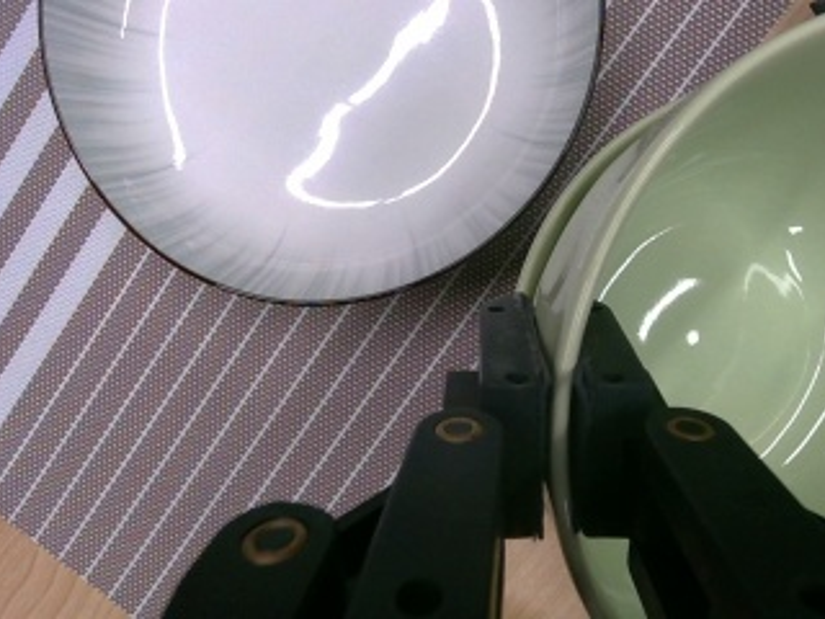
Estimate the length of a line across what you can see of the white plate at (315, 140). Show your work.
Physical size ~ 15.7 cm
Edge pixels: (76, 150), (560, 150)
Apparent size = 560 - 76 = 484 px
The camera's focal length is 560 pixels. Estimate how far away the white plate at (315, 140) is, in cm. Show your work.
Distance = focal length * physical size / apparent size = 560 * 15.7 / 484 = 18.2 cm
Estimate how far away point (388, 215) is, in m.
0.197
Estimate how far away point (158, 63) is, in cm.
20.0
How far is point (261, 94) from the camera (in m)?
0.201
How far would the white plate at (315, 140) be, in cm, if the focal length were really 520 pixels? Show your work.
Distance = focal length * physical size / apparent size = 520 * 15.7 / 484 = 16.9 cm
